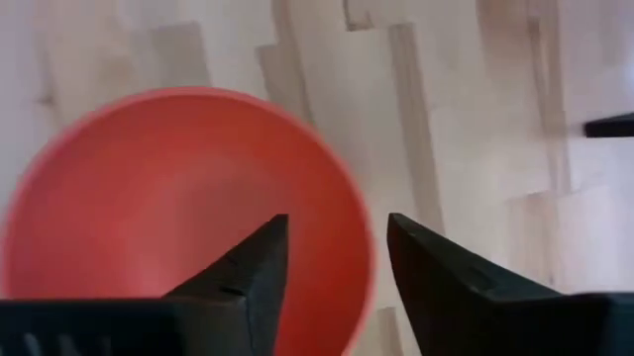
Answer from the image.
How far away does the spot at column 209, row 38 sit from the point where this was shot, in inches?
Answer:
8 inches
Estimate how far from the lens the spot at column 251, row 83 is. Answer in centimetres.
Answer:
20 centimetres
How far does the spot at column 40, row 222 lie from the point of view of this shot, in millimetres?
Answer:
131 millimetres
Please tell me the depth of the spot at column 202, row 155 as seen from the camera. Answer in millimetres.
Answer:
186 millimetres
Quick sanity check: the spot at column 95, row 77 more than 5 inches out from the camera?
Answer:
yes
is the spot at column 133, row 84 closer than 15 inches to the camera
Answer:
yes
